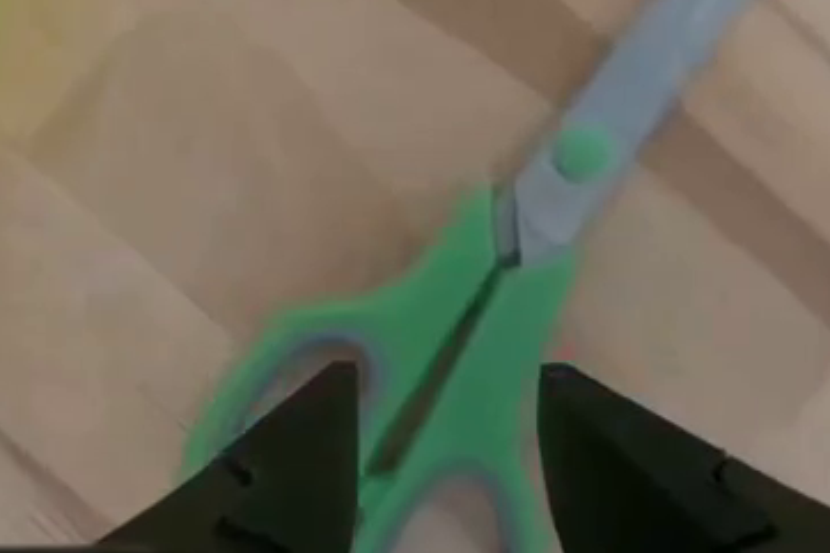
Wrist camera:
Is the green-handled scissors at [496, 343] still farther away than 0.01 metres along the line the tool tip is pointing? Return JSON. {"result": true}
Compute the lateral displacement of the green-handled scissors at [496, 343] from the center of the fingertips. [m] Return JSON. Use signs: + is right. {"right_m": 0.01}
